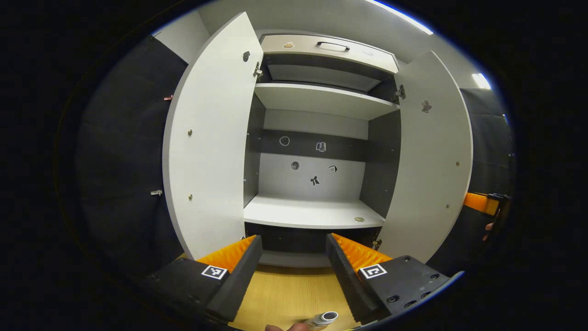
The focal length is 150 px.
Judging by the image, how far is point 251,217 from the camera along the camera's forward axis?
0.41 m

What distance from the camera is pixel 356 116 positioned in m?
0.59

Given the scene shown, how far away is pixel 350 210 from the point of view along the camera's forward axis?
526 mm

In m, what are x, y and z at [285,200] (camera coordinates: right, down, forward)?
(-0.033, 0.157, 0.607)

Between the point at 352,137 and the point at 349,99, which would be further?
the point at 352,137

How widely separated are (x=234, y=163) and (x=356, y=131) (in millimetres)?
572

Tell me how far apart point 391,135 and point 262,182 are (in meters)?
0.59

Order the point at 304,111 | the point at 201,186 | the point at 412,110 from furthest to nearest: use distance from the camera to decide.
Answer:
the point at 304,111
the point at 412,110
the point at 201,186

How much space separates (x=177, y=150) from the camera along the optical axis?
5.47 inches

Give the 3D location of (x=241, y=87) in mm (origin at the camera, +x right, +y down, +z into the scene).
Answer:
(-121, -214, 282)

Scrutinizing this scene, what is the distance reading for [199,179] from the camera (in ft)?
0.63

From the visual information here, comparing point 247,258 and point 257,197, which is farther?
point 257,197

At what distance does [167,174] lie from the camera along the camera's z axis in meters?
0.13

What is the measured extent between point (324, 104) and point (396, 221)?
1.733 ft

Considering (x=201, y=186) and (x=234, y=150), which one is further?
(x=234, y=150)

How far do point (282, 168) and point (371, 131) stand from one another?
463mm

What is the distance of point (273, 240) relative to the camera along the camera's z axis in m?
0.57

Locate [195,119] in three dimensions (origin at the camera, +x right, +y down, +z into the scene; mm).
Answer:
(-137, -76, 161)

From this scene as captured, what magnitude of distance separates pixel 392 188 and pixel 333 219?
0.23m

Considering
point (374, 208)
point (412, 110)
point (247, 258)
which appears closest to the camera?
point (247, 258)

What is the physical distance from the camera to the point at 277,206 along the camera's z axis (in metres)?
0.53

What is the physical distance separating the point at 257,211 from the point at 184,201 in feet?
1.07

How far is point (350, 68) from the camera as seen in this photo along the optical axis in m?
0.41
